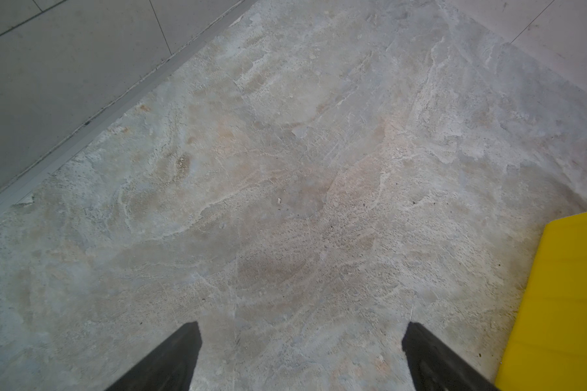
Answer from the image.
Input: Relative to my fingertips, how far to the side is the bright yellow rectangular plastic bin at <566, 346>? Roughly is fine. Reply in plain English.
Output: 7 inches to the right, roughly.
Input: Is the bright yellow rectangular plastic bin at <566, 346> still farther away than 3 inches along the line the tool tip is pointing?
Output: no
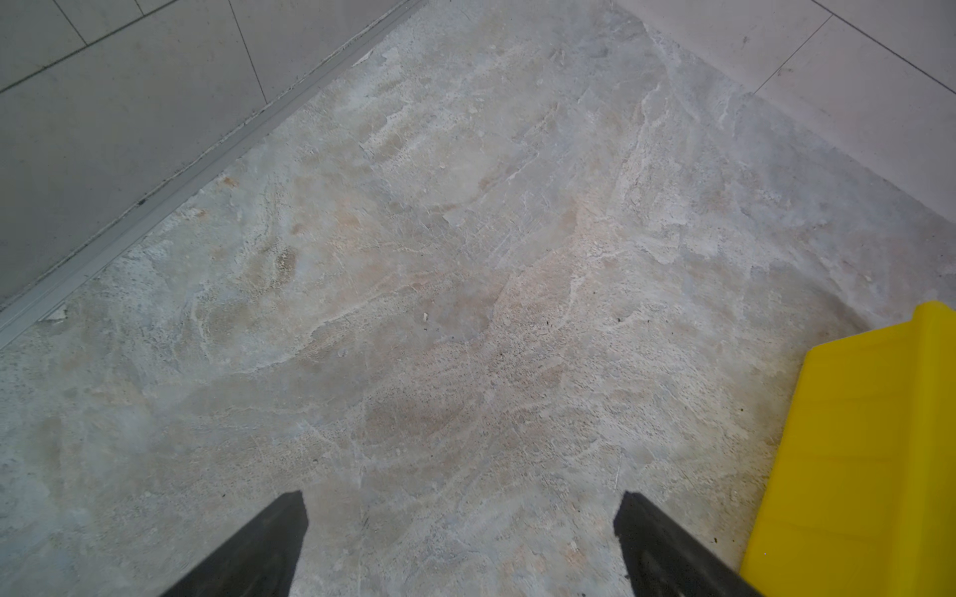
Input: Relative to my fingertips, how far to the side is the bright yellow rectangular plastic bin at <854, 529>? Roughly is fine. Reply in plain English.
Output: 7 inches to the right, roughly.
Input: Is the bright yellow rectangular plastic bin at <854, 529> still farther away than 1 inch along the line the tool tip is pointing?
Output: yes
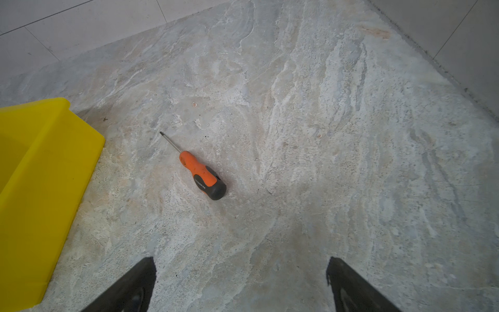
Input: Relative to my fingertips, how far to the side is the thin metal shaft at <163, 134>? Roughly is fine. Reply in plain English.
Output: 4 inches to the left, roughly.
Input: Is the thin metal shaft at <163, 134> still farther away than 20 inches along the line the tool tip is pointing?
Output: no
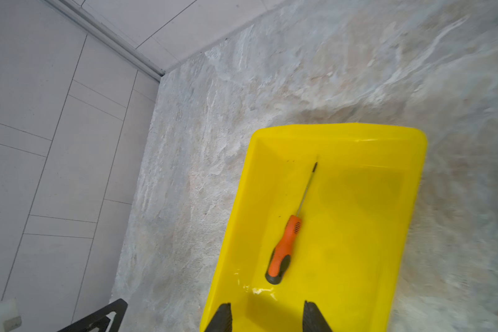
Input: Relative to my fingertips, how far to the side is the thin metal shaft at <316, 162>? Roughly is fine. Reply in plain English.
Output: 3 inches to the right, roughly.
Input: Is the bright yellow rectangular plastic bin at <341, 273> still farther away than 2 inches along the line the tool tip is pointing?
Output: yes
